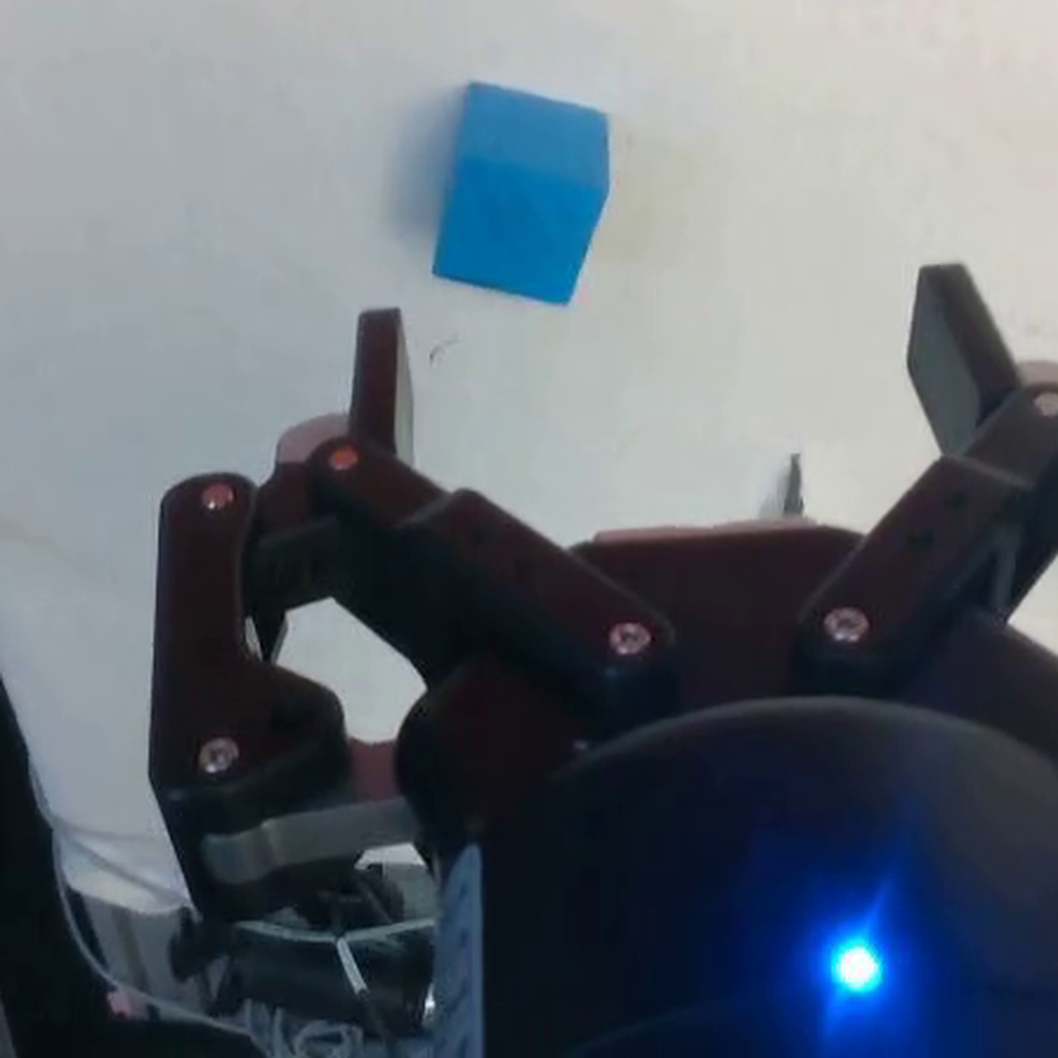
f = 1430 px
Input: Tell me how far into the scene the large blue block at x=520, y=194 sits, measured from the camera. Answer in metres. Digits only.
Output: 0.457
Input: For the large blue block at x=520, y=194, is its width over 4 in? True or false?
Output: False.
